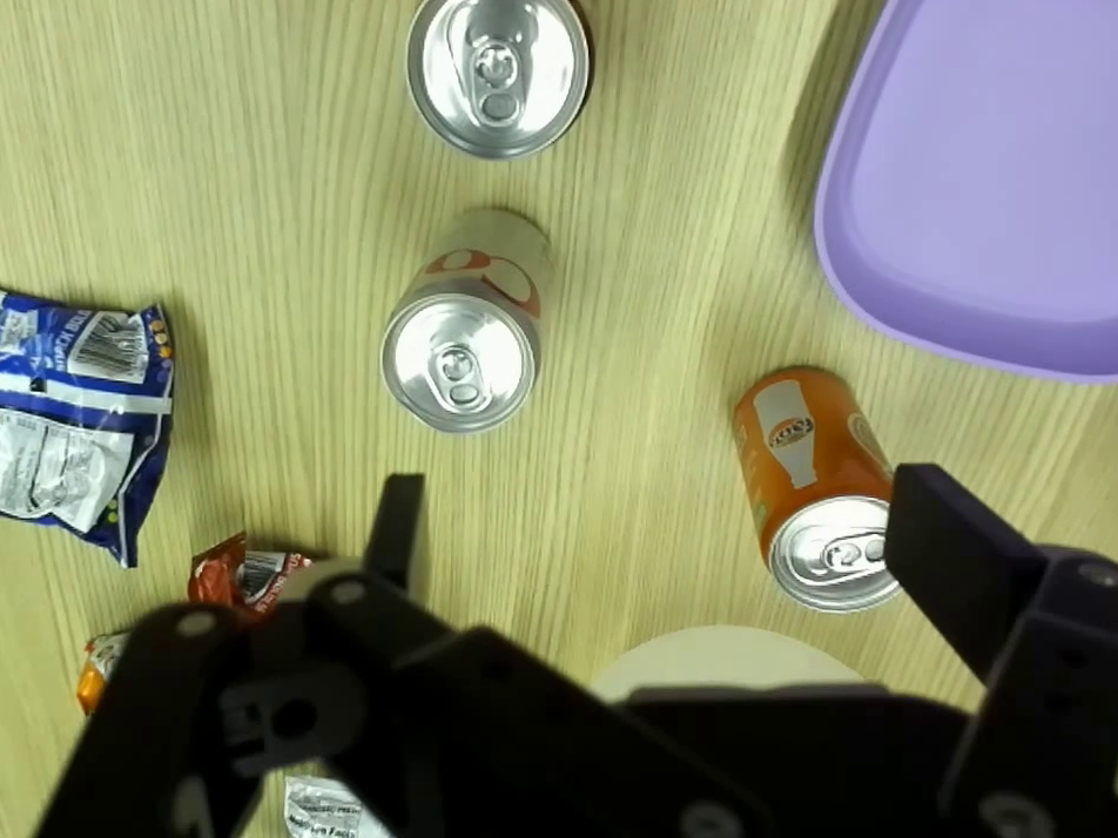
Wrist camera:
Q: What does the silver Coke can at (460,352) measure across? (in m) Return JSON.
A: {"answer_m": 0.049}
